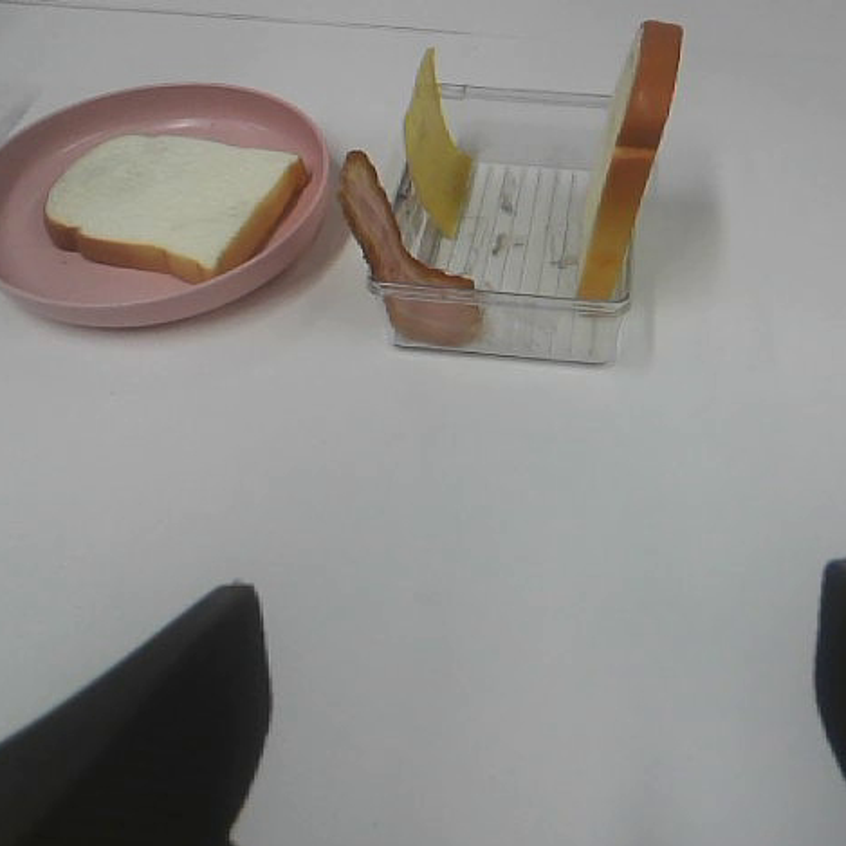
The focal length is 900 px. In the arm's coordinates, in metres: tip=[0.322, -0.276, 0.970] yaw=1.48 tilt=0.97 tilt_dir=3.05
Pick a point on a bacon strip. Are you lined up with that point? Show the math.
Bacon strip: at (439, 320)
Going straight down, the gripper lands: below the picture
Gap right in the picture ≈ -0.038 m
Gap up in the picture ≈ 0.253 m
Picture right, in the arm's axes = (cos(yaw), sin(yaw)) = (cos(1.48), sin(1.48)) = (0.091, 0.996)
Picture up, in the arm's axes = (-sin(yaw), cos(yaw)) = (-0.996, 0.091)
Move = gap right * picture right + gap up * picture up = -0.038 * (0.091, 0.996) + 0.253 * (-0.996, 0.091) = (-0.255, -0.015) m
New position = tip + move = (0.322, -0.276) + (-0.255, -0.015) = (0.067, -0.291) m
Distance to move = sqrt((-0.255)^2 + (-0.015)^2) = 0.255 m
Lined up (within 0.02 m)? 0.255 >= 0.02, so no
